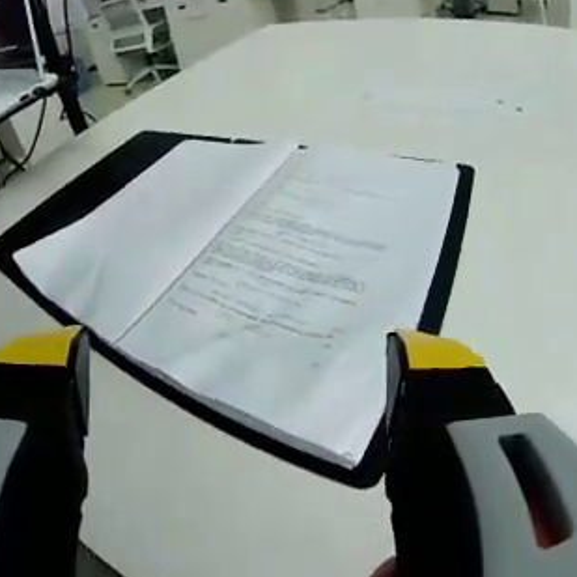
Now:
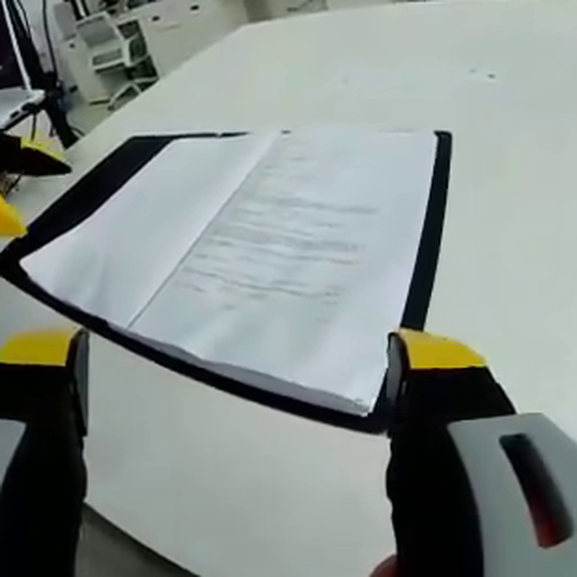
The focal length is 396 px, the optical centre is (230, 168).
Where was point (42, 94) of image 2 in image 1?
[54, 79]
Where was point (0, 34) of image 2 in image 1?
[19, 12]
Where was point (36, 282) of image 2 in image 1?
[28, 278]
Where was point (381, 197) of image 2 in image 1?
[394, 232]
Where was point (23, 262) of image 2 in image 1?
[17, 255]
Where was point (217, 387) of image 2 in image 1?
[206, 421]
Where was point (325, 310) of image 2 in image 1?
[322, 353]
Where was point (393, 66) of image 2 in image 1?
[418, 86]
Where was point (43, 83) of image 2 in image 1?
[58, 66]
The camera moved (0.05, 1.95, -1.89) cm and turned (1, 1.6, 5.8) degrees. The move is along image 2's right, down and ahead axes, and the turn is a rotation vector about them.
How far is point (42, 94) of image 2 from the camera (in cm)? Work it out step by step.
Match in image 1: (54, 79)
Lens distortion: too large to triangulate
Estimated depth ≈ 58.8 cm
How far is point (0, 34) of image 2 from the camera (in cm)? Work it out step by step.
Match in image 1: (19, 12)
Lens distortion: too large to triangulate
Estimated depth ≈ 55.3 cm
